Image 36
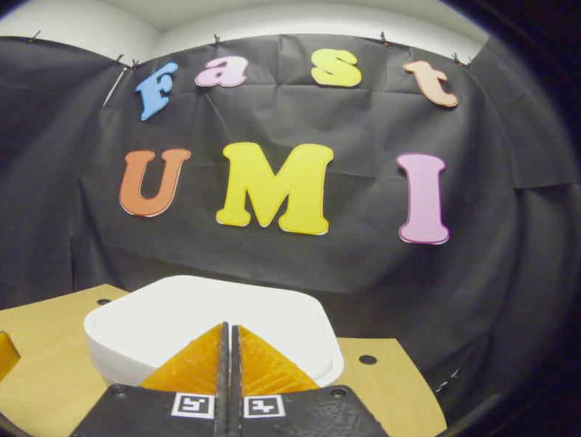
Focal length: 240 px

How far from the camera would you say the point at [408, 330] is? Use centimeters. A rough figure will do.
63 centimetres

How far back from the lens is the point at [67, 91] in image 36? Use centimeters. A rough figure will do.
61 centimetres

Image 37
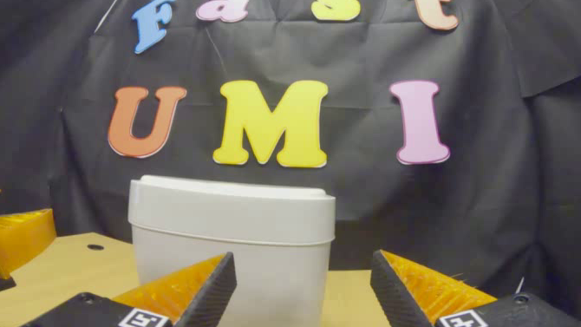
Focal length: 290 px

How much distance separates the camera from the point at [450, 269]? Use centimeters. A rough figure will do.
73 centimetres

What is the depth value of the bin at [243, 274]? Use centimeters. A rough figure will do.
22 centimetres

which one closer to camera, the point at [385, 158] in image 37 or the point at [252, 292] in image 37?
the point at [252, 292] in image 37

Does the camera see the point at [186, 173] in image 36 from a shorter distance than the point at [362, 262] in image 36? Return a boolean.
false

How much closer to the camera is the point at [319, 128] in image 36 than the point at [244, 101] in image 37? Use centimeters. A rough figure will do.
16 centimetres

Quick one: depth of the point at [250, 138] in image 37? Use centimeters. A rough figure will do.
85 centimetres

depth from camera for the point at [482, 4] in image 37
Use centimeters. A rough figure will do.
69 centimetres

